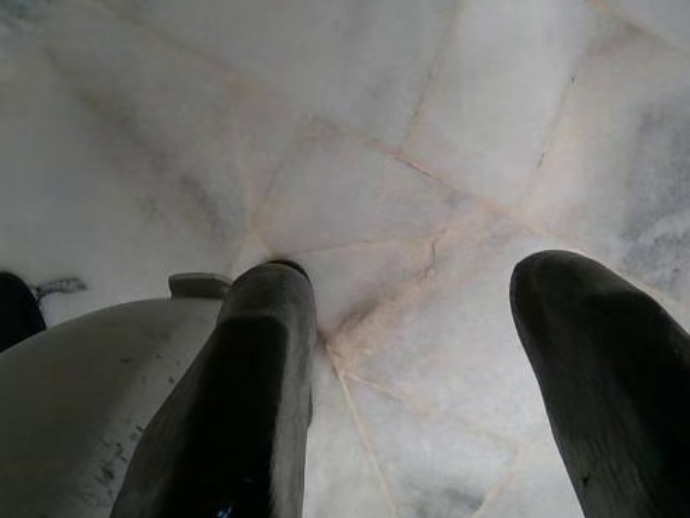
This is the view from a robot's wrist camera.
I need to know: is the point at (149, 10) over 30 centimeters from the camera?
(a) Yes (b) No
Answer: (a) Yes
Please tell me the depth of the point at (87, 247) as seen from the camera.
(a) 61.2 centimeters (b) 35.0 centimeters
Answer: (a) 61.2 centimeters
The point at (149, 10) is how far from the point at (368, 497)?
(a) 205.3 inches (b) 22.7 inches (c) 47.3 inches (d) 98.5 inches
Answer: (b) 22.7 inches
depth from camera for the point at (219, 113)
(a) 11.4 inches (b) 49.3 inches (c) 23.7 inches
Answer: (c) 23.7 inches
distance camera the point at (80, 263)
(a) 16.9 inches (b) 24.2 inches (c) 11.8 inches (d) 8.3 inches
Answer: (b) 24.2 inches
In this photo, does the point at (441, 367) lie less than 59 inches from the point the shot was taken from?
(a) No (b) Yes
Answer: (b) Yes
